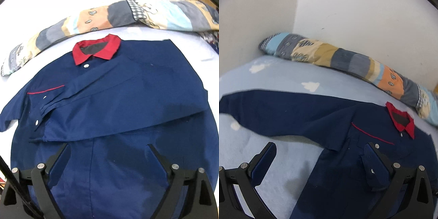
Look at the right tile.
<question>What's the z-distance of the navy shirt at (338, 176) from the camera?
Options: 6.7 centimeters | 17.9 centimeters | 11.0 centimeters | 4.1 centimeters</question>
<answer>17.9 centimeters</answer>
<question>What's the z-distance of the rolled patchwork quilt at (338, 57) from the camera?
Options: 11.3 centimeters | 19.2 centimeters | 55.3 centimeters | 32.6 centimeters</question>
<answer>55.3 centimeters</answer>
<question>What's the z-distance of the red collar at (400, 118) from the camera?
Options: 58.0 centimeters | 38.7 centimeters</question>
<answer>38.7 centimeters</answer>
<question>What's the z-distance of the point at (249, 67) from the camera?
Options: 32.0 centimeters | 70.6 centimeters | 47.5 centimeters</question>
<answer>47.5 centimeters</answer>
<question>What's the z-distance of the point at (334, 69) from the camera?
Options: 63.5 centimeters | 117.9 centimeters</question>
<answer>63.5 centimeters</answer>
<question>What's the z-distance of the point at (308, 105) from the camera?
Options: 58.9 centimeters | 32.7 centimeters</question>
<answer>32.7 centimeters</answer>
